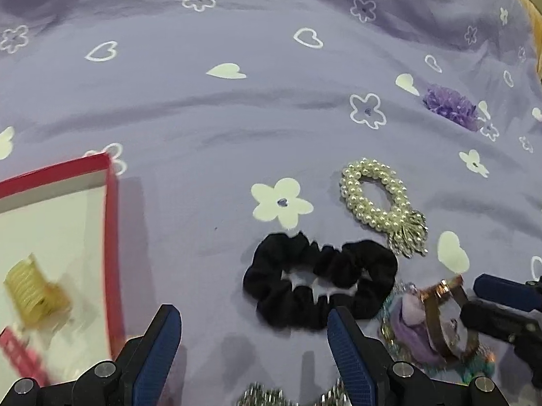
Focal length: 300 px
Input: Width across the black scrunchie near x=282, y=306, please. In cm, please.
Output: Probably around 4.7 cm.
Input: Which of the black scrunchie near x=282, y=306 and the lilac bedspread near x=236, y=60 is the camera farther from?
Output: The lilac bedspread is deeper.
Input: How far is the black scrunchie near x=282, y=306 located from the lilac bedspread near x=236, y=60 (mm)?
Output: Around 247 mm.
